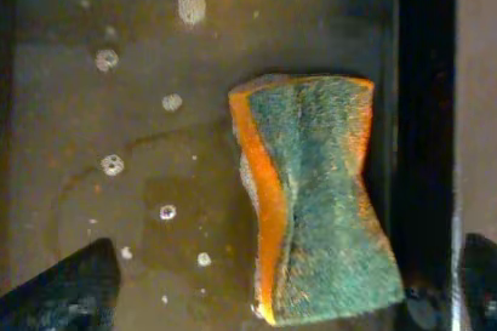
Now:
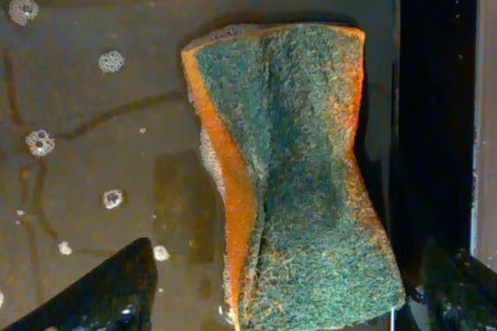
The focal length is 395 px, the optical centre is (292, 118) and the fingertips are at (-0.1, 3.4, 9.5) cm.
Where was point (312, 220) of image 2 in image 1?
[333, 226]
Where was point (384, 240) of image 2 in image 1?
[387, 245]
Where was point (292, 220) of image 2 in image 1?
[317, 226]
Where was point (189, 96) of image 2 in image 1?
[233, 129]
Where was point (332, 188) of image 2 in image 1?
[348, 202]
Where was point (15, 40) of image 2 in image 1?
[98, 82]
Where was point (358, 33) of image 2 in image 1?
[368, 84]
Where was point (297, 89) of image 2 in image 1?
[323, 125]
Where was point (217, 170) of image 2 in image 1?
[252, 188]
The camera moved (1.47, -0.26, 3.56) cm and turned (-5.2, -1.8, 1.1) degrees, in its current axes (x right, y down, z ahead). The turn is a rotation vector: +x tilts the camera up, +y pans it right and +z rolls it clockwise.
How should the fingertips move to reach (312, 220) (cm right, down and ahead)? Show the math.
Same point in image 1: (333, 226)
Lens distortion: small
Corrected for the turn = (333, 226) rotated by (5.2, 1.8, -1.1) degrees = (346, 188)
Shift in x = 346 - 312 = 34 px
Pixels from centre = 346 - 292 = 54 px
Depth = (focal length * move right - pixels from centre * move ahead) / shift = (395 * 1.47 - 54 * 3.56) / 34 = (580.65 - 192.24) / 34 = 388.41 / 34 = 11.4 cm
Right of the camera = (x - centre x) * depth / focal length = (312 - 292) * 11.4 / 395 = 0.6 cm
Down from the camera = (y - centre y) * depth / focal length = (220 - 118) * 11.4 / 395 = 2.9 cm
From the fingertips = (right, down, depth) - fingertips = (0.6, 2.9, 11.4) - (-0.1, 3.4, 9.5) = (0.7, -0.5, 1.9) cm
Between the fingers? no
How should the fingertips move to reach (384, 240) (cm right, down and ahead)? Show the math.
Same point in image 1: (387, 245)
Lens distortion: small
Corrected for the turn = (387, 245) rotated by (5.2, 1.8, -1.1) degrees = (400, 205)
Shift in y = 205 - 240 = -35 px
Pixels from centre = 205 - 118 = 87 px
Depth = (focal length * move down - pixels from centre * move ahead) / shift = (395 * (-0.26) - 87 * 3.56) / (-35) = (-102.7 - 309.72) / (-35) = -412.42 / (-35) = 11.8 cm
Right of the camera = (x - centre x) * depth / focal length = (384 - 292) * 11.8 / 395 = 2.7 cm
Down from the camera = (y - centre y) * depth / focal length = (240 - 118) * 11.8 / 395 = 3.6 cm
From the fingertips = (right, down, depth) - fingertips = (2.7, 3.6, 11.8) - (-0.1, 3.4, 9.5) = (2.8, 0.2, 2.3) cm
Between the fingers? no
